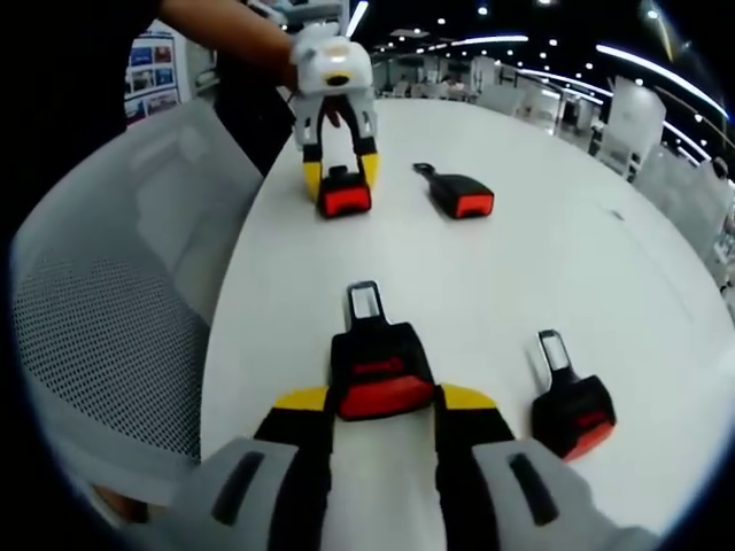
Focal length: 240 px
Can you tell me which is farther away, the spot at x=256, y=419 or the spot at x=445, y=78? Format: JSON
=> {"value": "spot at x=445, y=78"}
Can you tell how far the spot at x=555, y=397 is from the camera? (in m) Format: JSON
=> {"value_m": 0.093}
depth from camera for the spot at x=310, y=154
(in m) Format: JSON
=> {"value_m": 0.234}
